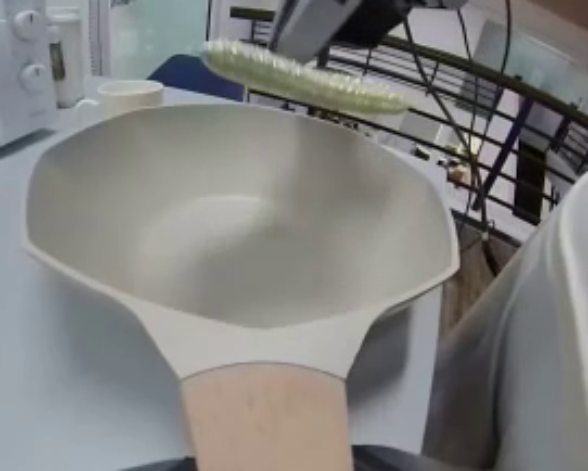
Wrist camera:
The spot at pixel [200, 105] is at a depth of 32.2 centimetres.
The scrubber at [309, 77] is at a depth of 18.2 centimetres.
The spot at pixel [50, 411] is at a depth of 14.2 centimetres.
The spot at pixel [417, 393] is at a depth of 20.1 centimetres.
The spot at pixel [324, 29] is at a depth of 20.0 centimetres.
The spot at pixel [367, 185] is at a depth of 31.2 centimetres.
